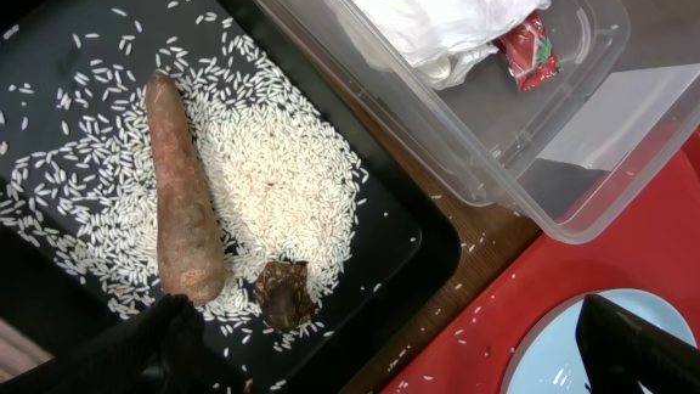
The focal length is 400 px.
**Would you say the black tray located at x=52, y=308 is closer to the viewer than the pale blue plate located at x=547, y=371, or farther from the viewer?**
Closer.

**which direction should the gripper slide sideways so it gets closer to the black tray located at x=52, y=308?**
Left.

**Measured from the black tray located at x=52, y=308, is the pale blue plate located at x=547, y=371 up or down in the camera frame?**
Down.

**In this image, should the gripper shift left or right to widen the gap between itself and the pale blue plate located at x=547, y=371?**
Left.

